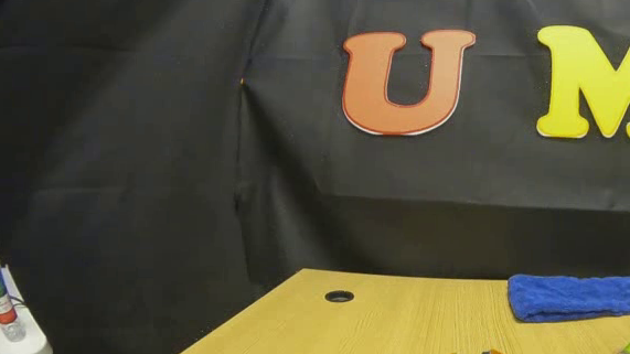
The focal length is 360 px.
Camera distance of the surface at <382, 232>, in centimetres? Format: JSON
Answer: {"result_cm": 73.1}
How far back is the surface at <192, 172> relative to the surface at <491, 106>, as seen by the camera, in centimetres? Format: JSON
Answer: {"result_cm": 15.2}
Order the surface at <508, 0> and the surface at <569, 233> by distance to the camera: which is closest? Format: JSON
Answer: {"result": "surface at <569, 233>"}
